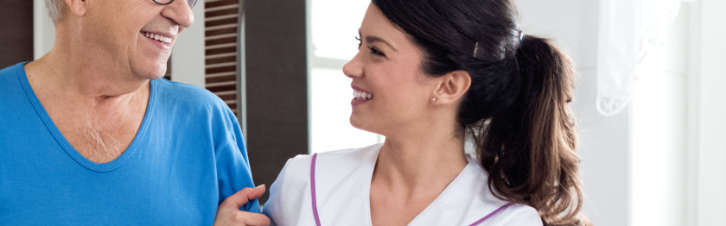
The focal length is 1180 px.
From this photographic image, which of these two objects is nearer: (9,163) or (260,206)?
(9,163)

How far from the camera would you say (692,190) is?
7.19ft

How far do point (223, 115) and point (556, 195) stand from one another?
1.29 ft

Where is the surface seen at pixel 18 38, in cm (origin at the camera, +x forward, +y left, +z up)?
(267, 80, 18)

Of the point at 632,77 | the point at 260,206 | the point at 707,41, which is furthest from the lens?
the point at 707,41

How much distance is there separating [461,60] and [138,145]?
344 millimetres

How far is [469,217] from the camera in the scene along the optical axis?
3.90 feet

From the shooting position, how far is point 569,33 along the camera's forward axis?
1.94m

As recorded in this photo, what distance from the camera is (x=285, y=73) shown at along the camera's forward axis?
2309 millimetres

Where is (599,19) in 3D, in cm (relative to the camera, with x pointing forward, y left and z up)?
(191, -36, 14)

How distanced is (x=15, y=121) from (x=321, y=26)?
44.8 inches

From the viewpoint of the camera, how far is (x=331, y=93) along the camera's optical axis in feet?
7.41

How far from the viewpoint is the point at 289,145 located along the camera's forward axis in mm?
2294

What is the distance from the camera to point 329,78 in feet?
7.42

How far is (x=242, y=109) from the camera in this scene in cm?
237

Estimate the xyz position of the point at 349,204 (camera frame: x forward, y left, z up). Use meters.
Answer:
(1.23, 0.01, -0.09)

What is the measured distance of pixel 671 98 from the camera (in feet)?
7.03

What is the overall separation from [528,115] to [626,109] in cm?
70

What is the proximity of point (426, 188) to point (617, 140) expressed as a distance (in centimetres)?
75

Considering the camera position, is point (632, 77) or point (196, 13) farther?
point (196, 13)

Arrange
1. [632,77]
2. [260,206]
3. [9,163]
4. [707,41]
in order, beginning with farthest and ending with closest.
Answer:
[707,41]
[632,77]
[260,206]
[9,163]

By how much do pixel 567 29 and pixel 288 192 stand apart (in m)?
0.80

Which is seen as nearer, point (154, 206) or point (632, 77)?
point (154, 206)
